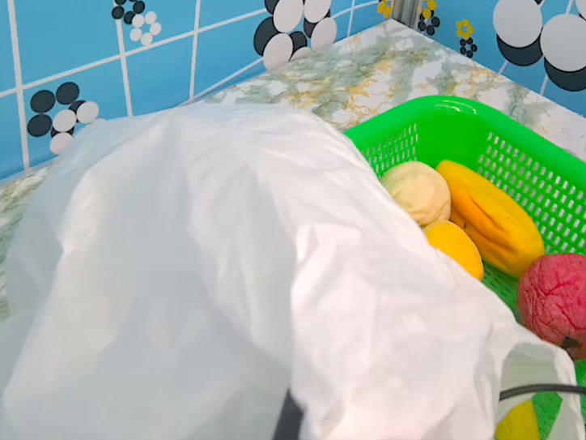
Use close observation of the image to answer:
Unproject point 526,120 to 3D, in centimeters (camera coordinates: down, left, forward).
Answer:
(-12.2, -30.0, 67.7)

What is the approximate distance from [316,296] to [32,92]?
0.531m

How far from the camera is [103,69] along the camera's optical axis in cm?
58.2

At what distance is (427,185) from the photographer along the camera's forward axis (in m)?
0.474

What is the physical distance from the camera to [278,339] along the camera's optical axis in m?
0.109

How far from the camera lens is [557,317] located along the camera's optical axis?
409mm

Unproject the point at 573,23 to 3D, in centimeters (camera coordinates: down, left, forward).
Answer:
(-25.2, -38.5, 69.7)

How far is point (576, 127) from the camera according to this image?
674mm

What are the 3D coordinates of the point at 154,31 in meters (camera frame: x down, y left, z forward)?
(-0.204, 0.157, 0.597)

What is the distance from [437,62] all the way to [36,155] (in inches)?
21.04

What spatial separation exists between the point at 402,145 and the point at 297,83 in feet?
0.765

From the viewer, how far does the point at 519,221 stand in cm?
47.6

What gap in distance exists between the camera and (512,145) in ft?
1.622

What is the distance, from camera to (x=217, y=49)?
2.205 feet

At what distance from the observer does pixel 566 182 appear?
46.6 cm
